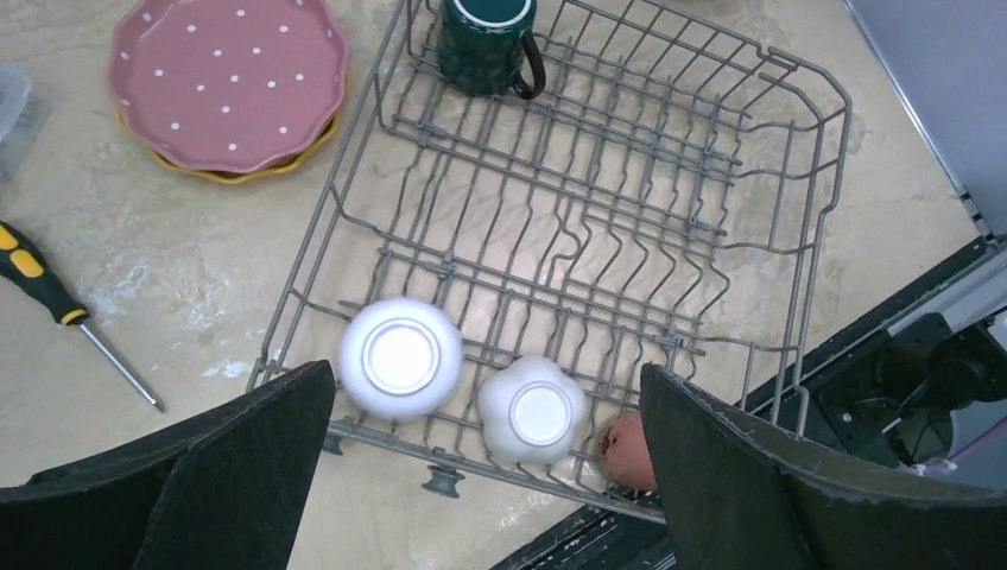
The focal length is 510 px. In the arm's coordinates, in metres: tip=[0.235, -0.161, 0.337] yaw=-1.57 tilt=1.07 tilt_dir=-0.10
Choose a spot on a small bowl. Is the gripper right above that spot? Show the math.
Small bowl: pixel (400, 350)
Going straight down, the gripper lands at: (436, 392)
Offset right in the image ≈ -0.029 m
Offset up in the image ≈ 0.032 m
Image right, in the arm's axes = (cos(yaw), sin(yaw)) = (cos(-1.57), sin(-1.57)) = (0.001, -1.000)
Image up, in the arm's axes = (-sin(yaw), cos(yaw)) = (1.000, 0.001)
Move = offset right × image right + offset up × image up = -0.029 × (0.001, -1.000) + 0.032 × (1.000, 0.001) = (0.032, 0.029) m
New position = tip + move = (0.235, -0.161) + (0.032, 0.029) = (0.267, -0.132) m
Distance to move = √(0.032² + 0.029²) = 0.043 m
Lined up (within 0.02 m)? 0.043 ≥ 0.02, so no
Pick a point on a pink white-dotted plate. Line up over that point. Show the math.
Pink white-dotted plate: pixel (225, 65)
Going straight down, the gripper lands at: (436, 392)
Offset right in the image ≈ -0.196 m
Offset up in the image ≈ 0.279 m
Image right, in the arm's axes = (cos(yaw), sin(yaw)) = (cos(-1.57), sin(-1.57)) = (0.001, -1.000)
Image up, in the arm's axes = (-sin(yaw), cos(yaw)) = (1.000, 0.001)
Move = offset right × image right + offset up × image up = -0.196 × (0.001, -1.000) + 0.279 × (1.000, 0.001) = (0.279, 0.196) m
New position = tip + move = (0.235, -0.161) + (0.279, 0.196) = (0.514, 0.035) m
Distance to move = √(0.279² + 0.196²) = 0.341 m
Lined up already (within 0.02 m)? 0.341 ≥ 0.02, so no
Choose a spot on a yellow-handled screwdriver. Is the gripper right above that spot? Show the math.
Yellow-handled screwdriver: pixel (23, 261)
Going straight down, the gripper lands at: (436, 392)
Offset right in the image ≈ -0.319 m
Offset up in the image ≈ 0.095 m
Image right, in the arm's axes = (cos(yaw), sin(yaw)) = (cos(-1.57), sin(-1.57)) = (0.001, -1.000)
Image up, in the arm's axes = (-sin(yaw), cos(yaw)) = (1.000, 0.001)
Move = offset right × image right + offset up × image up = -0.319 × (0.001, -1.000) + 0.095 × (1.000, 0.001) = (0.095, 0.319) m
New position = tip + move = (0.235, -0.161) + (0.095, 0.319) = (0.330, 0.158) m
Distance to move = √(0.095² + 0.319²) = 0.333 m
Lined up (within 0.02 m)? 0.333 ≥ 0.02, so no
